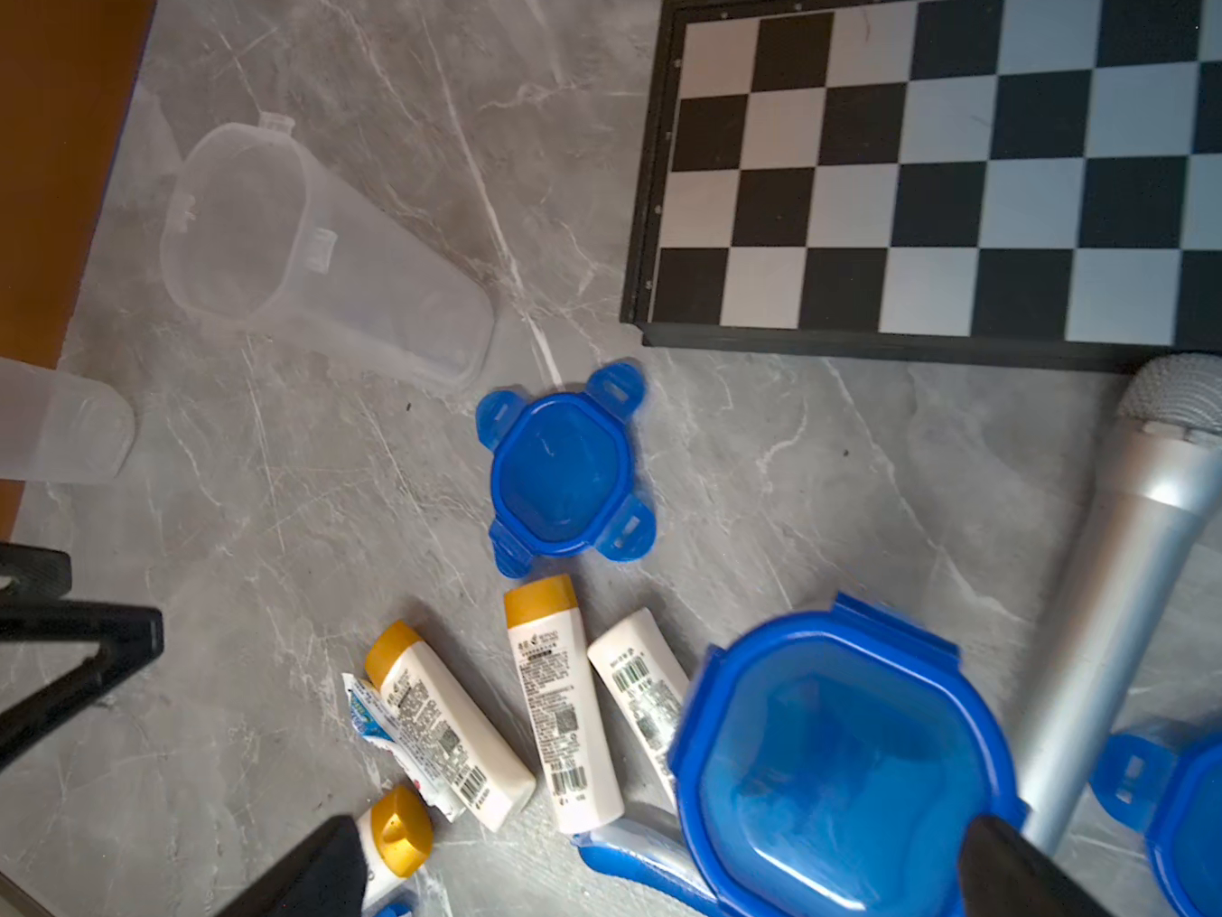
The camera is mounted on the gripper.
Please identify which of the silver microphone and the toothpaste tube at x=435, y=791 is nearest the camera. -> silver microphone
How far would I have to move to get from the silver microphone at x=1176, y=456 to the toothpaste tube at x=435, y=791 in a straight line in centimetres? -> 37.3
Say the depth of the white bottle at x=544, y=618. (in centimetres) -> 31.8
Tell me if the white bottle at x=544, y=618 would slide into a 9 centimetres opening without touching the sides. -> yes
